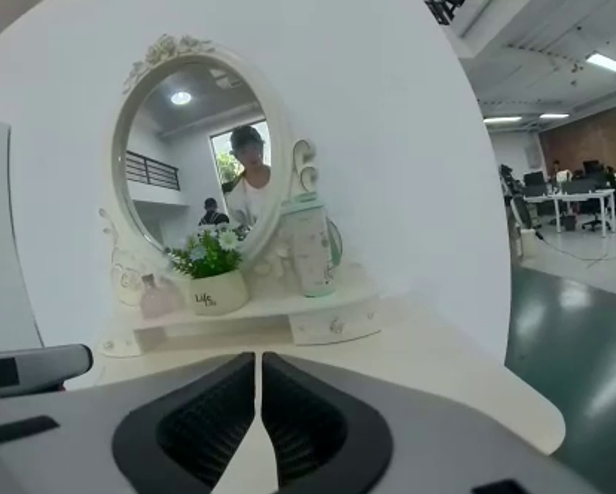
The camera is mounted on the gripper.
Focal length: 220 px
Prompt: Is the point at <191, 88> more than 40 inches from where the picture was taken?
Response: no

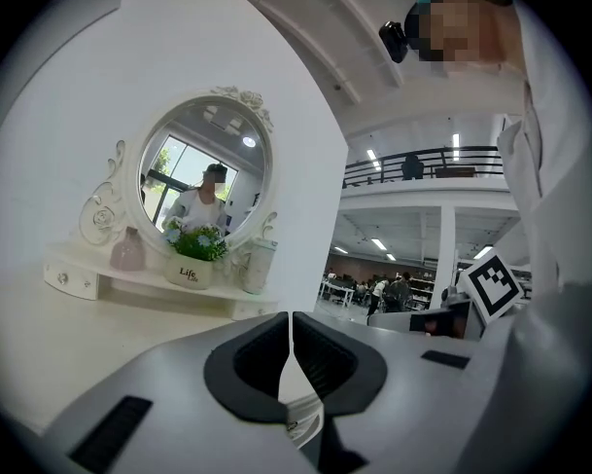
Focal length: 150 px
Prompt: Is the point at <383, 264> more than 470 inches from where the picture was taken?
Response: no

